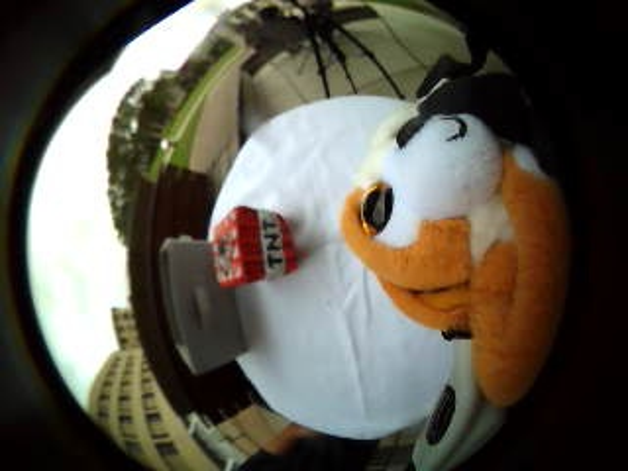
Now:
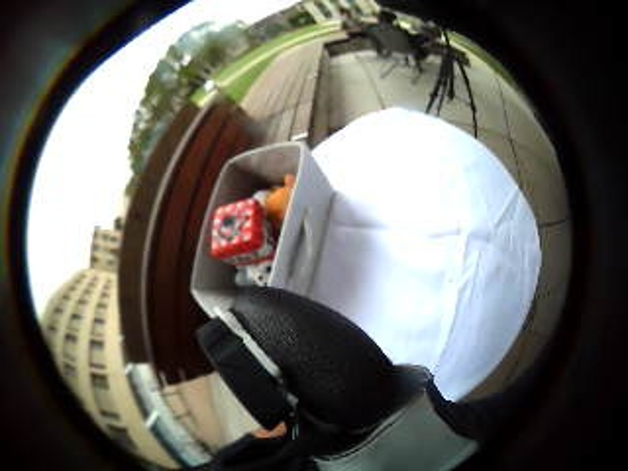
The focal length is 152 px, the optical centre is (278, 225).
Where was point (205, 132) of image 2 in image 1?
[163, 204]
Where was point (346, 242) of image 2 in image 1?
hidden
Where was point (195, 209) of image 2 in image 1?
hidden
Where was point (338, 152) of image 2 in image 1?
[230, 197]
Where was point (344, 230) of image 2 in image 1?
hidden
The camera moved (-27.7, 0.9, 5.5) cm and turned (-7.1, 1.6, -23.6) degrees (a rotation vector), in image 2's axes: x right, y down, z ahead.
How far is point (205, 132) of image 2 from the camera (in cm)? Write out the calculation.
Match in image 1: (163, 204)
Lens distortion: too large to triangulate
Depth by eye ≈ 96.0 cm
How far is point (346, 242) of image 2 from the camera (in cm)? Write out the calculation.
Match in image 1: hidden, so can't triangulate
Depth by eye ≈ 31.7 cm
